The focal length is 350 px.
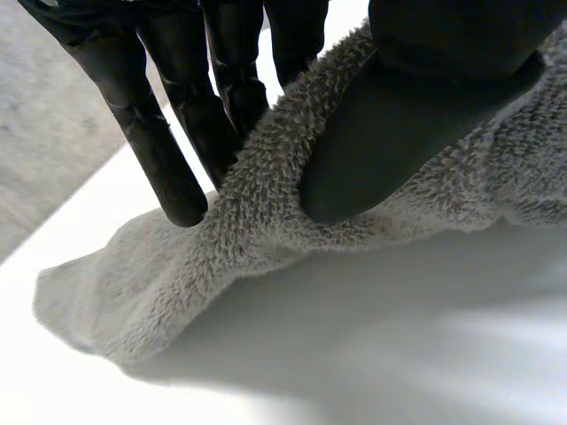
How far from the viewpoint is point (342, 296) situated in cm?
32.6

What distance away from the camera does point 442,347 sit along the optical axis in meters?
0.27

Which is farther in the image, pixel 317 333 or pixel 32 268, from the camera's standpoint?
pixel 32 268

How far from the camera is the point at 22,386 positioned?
0.35 m

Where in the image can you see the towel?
[267, 213]

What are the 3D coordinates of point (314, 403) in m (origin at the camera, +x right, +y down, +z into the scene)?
(0.024, 0.146, 0.269)

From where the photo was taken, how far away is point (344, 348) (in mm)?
292

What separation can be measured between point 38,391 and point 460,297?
0.41 metres

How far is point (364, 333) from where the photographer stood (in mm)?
296

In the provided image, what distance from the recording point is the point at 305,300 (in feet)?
1.10

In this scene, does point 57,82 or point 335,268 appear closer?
point 335,268

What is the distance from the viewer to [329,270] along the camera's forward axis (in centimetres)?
35.2

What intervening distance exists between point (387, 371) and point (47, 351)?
36.2 centimetres

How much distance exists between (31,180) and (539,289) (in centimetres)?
74.2

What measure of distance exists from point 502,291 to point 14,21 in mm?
808

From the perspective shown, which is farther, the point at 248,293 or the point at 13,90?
the point at 13,90

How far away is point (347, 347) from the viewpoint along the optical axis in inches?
11.48

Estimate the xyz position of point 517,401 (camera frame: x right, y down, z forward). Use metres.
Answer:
(0.155, 0.123, 0.228)
